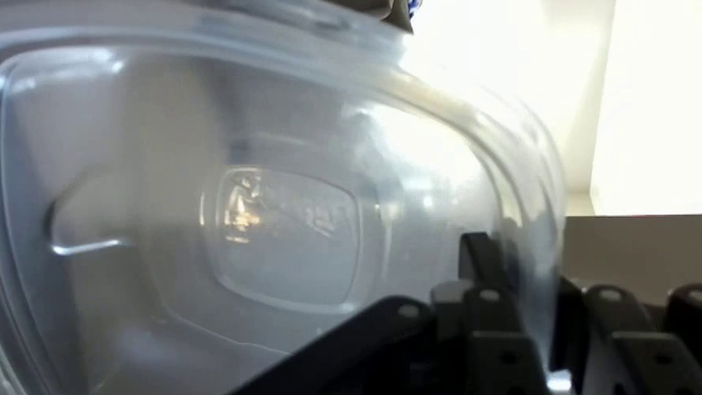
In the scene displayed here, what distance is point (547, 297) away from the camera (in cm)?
13.1

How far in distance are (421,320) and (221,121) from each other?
0.363 feet

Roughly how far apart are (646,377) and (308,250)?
137 millimetres

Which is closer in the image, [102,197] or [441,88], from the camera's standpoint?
[441,88]

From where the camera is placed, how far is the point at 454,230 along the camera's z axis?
0.193 m

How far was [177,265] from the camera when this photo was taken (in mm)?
220

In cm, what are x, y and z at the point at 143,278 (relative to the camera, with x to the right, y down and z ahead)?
(-7.6, 3.0, 22.0)

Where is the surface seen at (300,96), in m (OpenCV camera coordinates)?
(-0.016, -0.032, 0.185)

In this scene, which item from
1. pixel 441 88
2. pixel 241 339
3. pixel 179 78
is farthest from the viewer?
pixel 241 339

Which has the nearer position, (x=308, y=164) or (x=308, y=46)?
(x=308, y=46)

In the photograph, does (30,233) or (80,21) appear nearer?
(80,21)

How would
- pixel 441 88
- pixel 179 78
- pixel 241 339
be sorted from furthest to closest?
pixel 241 339
pixel 179 78
pixel 441 88

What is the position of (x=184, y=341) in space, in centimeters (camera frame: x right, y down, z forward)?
(-6.2, 5.4, 22.1)

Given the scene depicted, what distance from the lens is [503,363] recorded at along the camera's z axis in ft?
0.307

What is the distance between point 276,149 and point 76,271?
0.273 ft

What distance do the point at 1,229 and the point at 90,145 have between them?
39mm

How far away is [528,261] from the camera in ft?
0.469

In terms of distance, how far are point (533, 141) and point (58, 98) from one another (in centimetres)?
14.1

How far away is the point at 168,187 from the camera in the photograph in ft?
0.686

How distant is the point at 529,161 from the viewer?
140 millimetres

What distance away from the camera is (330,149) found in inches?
7.72

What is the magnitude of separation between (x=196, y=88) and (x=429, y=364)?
4.63 inches

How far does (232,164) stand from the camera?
0.206m
